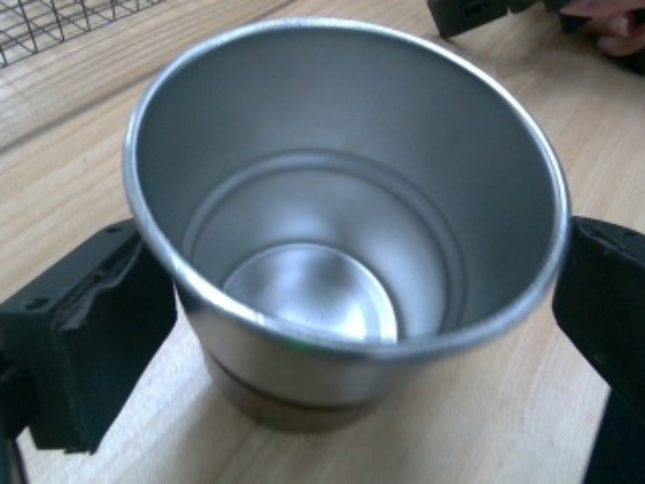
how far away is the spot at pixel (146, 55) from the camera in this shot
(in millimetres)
The spot at pixel (146, 55) sits about 212 mm away.
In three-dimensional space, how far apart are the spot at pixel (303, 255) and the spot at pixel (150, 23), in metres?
About 0.174 m apart.
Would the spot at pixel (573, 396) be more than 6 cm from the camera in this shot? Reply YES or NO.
YES.
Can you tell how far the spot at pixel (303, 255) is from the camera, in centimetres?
12.5 cm or so.
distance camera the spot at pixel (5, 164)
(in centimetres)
About 16.7 cm from the camera.
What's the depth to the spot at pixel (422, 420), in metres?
About 0.136 m.
